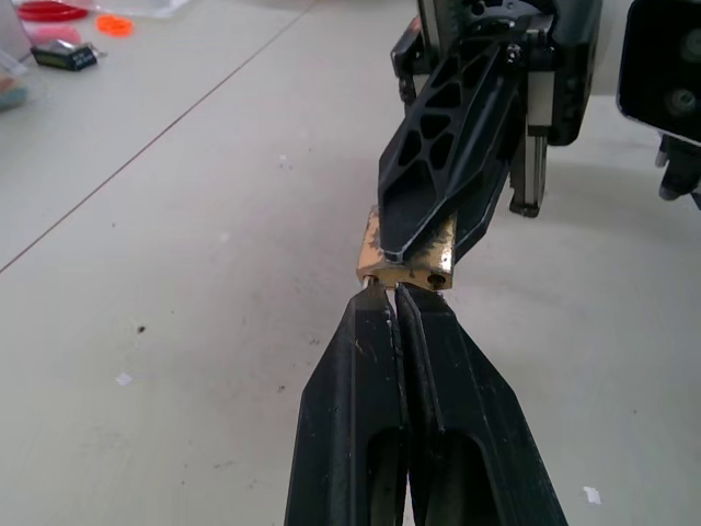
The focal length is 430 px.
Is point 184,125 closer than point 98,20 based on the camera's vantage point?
Yes

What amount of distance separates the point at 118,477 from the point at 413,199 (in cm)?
14.2

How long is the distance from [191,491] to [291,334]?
0.246 ft

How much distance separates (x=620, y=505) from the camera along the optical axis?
0.505 ft

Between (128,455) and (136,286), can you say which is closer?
(128,455)

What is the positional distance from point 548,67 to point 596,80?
3.5 centimetres

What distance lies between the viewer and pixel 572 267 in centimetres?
23.8

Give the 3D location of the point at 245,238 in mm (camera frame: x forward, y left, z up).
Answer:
(245, 59, 15)

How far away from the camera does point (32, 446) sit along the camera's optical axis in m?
0.160

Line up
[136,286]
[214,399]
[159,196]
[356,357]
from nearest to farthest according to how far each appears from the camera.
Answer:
[356,357] → [214,399] → [136,286] → [159,196]

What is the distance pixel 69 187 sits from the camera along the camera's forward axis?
27.2 centimetres

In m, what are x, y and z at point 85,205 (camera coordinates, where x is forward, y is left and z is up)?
(0.260, 0.159, 0.036)

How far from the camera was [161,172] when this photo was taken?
288 mm

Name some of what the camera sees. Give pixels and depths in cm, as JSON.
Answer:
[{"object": "padlock", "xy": [404, 267], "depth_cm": 10.1}]

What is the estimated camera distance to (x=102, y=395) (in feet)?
0.575

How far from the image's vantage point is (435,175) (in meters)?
0.103

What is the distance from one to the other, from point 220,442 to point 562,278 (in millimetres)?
187

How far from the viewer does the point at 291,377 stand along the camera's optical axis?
185mm
